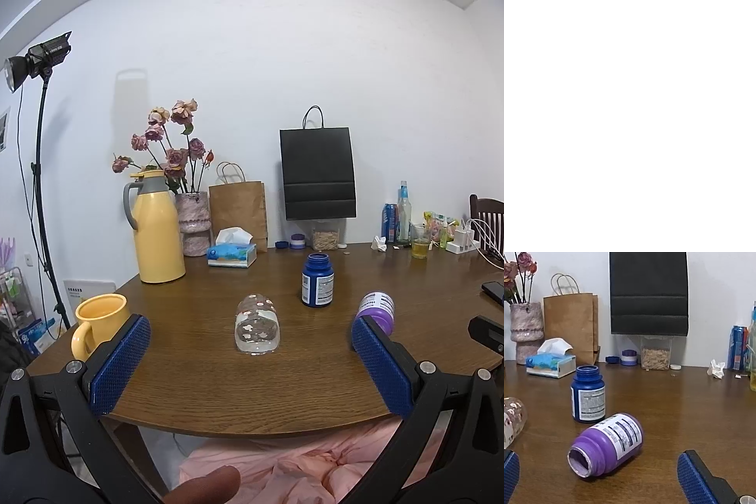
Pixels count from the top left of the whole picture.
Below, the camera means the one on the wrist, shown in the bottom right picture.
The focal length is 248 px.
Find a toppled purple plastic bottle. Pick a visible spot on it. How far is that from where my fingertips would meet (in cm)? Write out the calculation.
Where the fingertips would meet: pixel (600, 452), depth: about 12.9 cm
Toppled purple plastic bottle: pixel (607, 445), depth: about 29.1 cm
Forward = object depth - fingertip depth = 29.1 - 12.9 = 16.2 cm
Right of the fingertips: about 1.0 cm
Down from the fingertips: about 3.7 cm
Straight-line distance = sqrt(forward^2 + right^2 + down^2) = sqrt(16.2^2 + 1.0^2 + 3.7^2) = 16.6 cm
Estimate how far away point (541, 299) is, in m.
0.934
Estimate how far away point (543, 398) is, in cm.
58.2
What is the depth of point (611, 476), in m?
0.305
